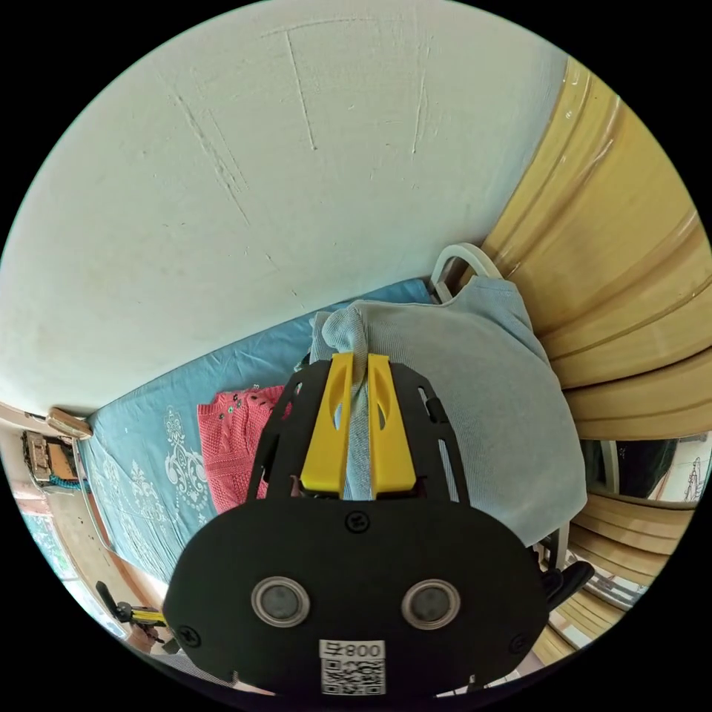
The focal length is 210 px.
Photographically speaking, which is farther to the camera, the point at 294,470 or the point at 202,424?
the point at 202,424

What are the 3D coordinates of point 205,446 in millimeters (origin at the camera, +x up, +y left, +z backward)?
(-272, 498, -531)

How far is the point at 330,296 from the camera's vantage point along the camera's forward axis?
58.8 cm

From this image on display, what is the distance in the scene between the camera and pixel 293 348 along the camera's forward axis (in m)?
0.662

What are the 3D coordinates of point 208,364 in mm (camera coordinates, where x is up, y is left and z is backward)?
(-9, 590, -684)

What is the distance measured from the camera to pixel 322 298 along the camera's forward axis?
58.7cm

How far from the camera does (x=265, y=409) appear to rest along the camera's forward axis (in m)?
0.556

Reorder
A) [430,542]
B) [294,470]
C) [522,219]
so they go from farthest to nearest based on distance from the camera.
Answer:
[522,219] → [294,470] → [430,542]

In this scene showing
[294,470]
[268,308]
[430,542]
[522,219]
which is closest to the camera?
[430,542]

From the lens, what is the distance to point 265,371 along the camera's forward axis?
2.121ft

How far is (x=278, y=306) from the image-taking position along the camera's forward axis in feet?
1.859

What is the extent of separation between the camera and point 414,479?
0.061 meters

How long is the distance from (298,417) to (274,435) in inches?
0.47

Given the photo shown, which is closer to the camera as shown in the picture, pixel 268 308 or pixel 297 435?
pixel 297 435

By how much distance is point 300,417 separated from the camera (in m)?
0.079

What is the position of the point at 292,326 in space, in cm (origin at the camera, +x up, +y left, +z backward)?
(12.1, 23.1, -68.5)

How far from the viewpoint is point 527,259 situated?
0.260 metres

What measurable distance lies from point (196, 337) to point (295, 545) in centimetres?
73.3

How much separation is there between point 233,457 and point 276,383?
0.869 ft

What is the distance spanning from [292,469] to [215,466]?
658mm

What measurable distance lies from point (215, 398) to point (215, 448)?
183mm

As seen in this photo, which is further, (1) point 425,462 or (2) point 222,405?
(2) point 222,405

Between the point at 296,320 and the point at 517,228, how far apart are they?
66.2 cm
